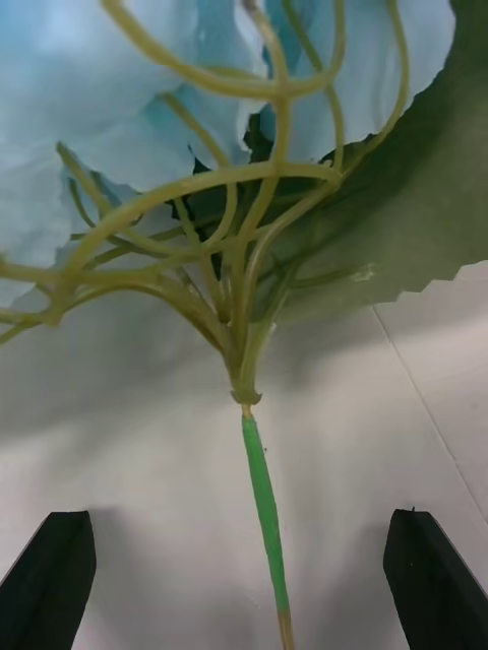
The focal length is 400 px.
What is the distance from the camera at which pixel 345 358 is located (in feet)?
0.365

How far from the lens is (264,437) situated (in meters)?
0.108

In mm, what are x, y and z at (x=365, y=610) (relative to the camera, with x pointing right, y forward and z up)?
(33, 104, -76)

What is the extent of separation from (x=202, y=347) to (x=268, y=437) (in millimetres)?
30

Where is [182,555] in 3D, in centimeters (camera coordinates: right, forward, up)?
(-1.6, 10.5, -6.1)

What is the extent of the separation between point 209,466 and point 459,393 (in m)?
0.072

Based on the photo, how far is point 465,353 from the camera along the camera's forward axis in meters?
0.112

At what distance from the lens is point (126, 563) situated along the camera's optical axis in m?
0.104

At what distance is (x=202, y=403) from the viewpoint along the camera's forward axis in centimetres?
10.9

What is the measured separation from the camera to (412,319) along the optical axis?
0.113 metres

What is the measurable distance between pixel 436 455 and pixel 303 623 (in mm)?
57

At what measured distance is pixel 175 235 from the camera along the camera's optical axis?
0.110 meters

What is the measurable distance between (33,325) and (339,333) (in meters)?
0.085

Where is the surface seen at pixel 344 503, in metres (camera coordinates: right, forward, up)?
(0.028, 0.107, -0.048)

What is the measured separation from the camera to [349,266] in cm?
8.9

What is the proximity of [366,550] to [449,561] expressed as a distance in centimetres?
2.5

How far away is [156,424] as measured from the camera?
4.25 inches

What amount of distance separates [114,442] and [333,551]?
0.216 ft
